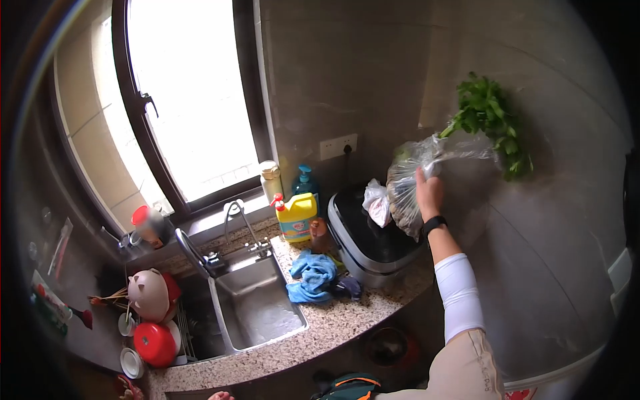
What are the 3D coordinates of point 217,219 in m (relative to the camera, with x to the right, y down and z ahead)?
(-0.482, 0.082, 0.806)

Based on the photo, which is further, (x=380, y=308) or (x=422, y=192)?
(x=380, y=308)

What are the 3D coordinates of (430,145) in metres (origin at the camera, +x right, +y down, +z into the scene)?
(0.246, -0.133, 0.430)

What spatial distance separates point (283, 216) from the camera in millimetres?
721

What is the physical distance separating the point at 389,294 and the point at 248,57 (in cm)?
96.6

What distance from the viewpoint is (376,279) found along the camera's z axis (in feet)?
2.083

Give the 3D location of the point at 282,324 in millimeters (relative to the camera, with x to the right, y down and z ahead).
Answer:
(-199, 549, 778)

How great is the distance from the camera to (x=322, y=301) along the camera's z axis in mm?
639

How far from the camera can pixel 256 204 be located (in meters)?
0.851

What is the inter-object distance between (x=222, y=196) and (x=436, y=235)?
2.718 feet

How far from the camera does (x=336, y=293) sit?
2.157 ft

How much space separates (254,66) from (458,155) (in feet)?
2.205

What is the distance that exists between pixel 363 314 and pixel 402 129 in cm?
84.3

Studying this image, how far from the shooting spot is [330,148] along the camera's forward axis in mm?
813

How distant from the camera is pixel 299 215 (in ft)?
2.394

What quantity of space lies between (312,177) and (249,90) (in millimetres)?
427

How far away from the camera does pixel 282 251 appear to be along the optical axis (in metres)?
0.817

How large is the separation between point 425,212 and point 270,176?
22.21 inches

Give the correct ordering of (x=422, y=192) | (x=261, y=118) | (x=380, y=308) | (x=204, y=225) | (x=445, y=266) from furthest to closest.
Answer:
(x=204, y=225) > (x=261, y=118) > (x=380, y=308) > (x=422, y=192) > (x=445, y=266)

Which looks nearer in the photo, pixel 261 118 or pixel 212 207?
pixel 261 118

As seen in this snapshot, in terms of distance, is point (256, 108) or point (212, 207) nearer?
point (256, 108)

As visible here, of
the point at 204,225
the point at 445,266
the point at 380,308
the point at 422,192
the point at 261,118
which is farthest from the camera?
the point at 204,225

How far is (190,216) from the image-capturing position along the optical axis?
807 millimetres
